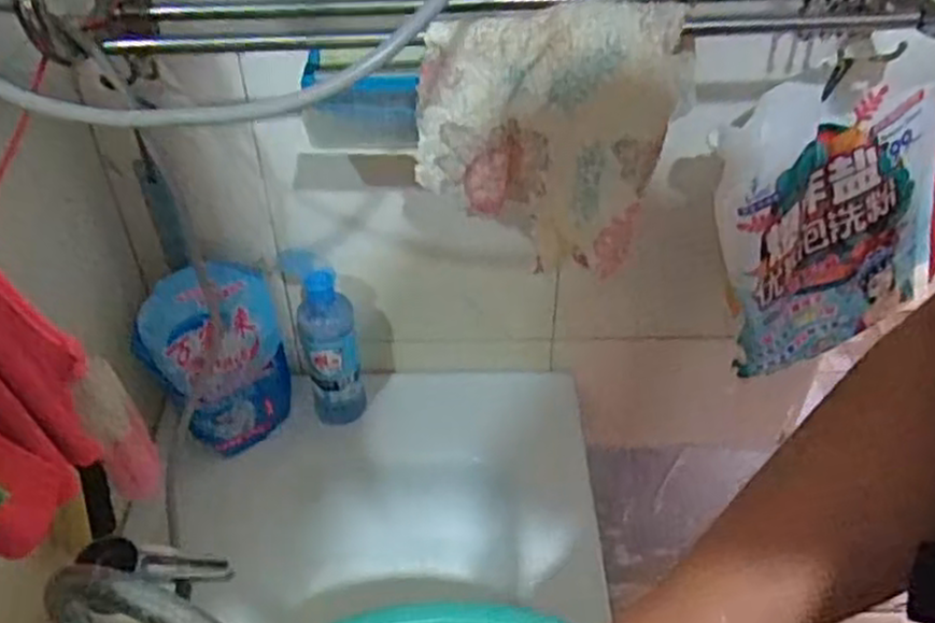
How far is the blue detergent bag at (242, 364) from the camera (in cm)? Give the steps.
Edge pixels: (218, 261), (220, 455)
Physical size ~ 17.2 cm
Size in the image = sqrt((220 - 218)**2 + (455 - 261)**2) = 194 px
Focal length ~ 830 px
Depth = focal length * physical size / size in the image = 830 * 17.2 / 194 = 73.6 cm
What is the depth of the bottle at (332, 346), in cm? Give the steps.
Edge pixels: (317, 269), (341, 424)
Physical size ~ 14.4 cm
Size in the image = sqrt((341 - 317)**2 + (424 - 269)**2) = 157 px
Depth = focal length * physical size / size in the image = 830 * 14.4 / 157 = 76.1 cm
